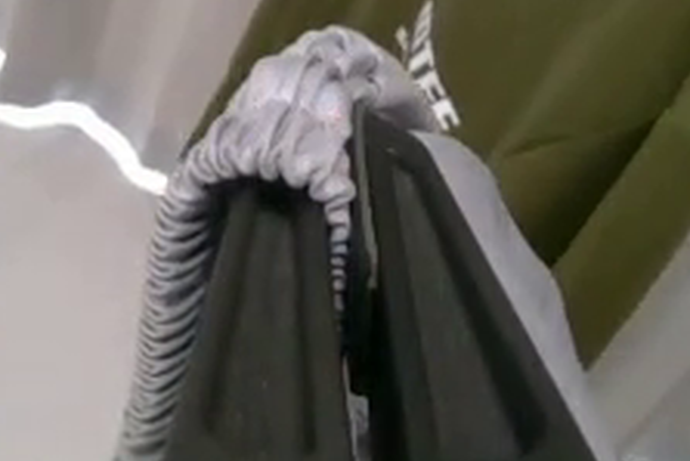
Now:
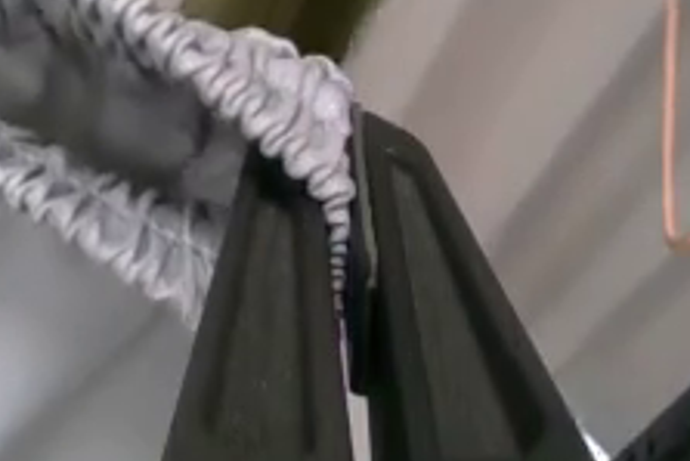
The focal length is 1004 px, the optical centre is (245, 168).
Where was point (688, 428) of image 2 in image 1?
out of view
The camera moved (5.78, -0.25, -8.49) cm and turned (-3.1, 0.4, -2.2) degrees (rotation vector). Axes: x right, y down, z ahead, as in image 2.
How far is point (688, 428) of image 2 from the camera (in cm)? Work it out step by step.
Match in image 1: out of view, so can't triangulate
Estimated depth: about 56.9 cm
